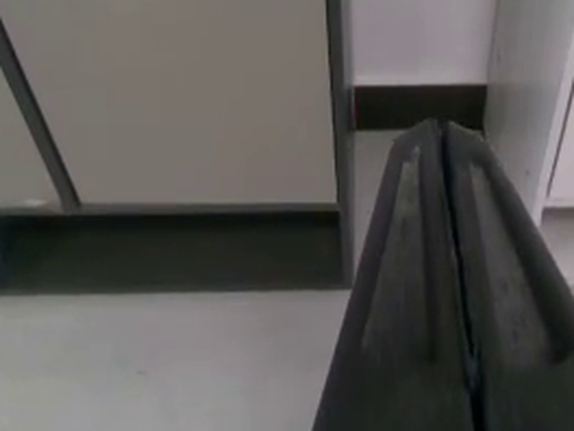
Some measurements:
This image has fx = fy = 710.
farther from camera (the point at (27,188) vs the point at (31,35)) ... the point at (27,188)
farther item, the point at (572,103) vs the point at (81,275) ... the point at (81,275)
the point at (192,103) depth (from camera) ... 64 cm
